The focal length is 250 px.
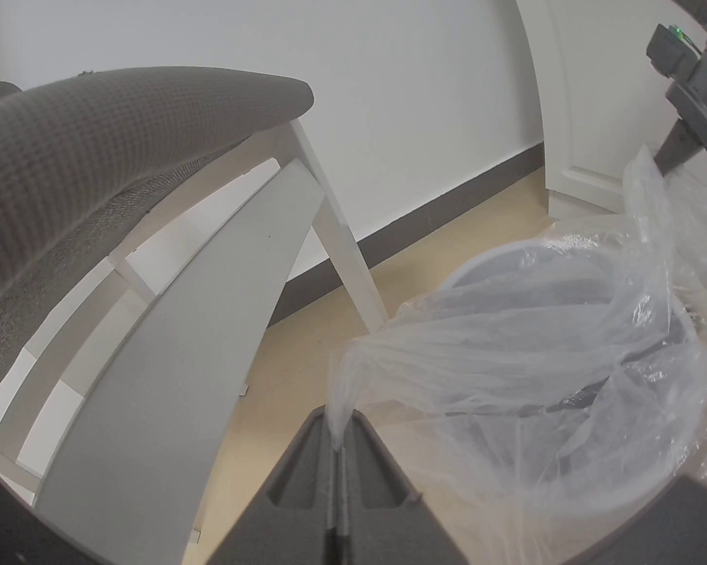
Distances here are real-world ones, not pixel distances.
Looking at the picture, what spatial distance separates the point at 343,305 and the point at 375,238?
0.643 feet

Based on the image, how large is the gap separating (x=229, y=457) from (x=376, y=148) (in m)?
0.745

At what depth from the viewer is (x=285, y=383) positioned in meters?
0.512

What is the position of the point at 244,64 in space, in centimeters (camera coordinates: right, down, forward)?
(-20.4, -42.2, 36.1)

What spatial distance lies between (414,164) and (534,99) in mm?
541

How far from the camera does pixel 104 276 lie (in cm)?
30.0

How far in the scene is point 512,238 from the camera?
0.574 m

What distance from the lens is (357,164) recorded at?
0.548 meters

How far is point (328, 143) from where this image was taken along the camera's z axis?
501 millimetres

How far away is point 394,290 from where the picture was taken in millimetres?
604

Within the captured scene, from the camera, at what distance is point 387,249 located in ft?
2.252

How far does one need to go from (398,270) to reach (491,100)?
1.861 ft

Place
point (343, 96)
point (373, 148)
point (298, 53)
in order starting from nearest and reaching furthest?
point (298, 53) < point (343, 96) < point (373, 148)

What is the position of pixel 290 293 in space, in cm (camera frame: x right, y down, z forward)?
(-16.4, 2.9, 64.6)

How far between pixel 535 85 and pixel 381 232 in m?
0.738

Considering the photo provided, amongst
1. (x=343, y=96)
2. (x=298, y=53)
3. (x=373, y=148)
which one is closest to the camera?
(x=298, y=53)

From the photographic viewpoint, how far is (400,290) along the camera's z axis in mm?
597

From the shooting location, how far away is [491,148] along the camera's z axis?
64.9 cm

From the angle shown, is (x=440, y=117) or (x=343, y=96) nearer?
(x=343, y=96)

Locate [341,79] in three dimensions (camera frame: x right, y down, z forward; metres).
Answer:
(-0.019, -0.426, 0.440)

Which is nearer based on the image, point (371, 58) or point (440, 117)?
point (371, 58)

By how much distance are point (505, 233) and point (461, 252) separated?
13.7 centimetres
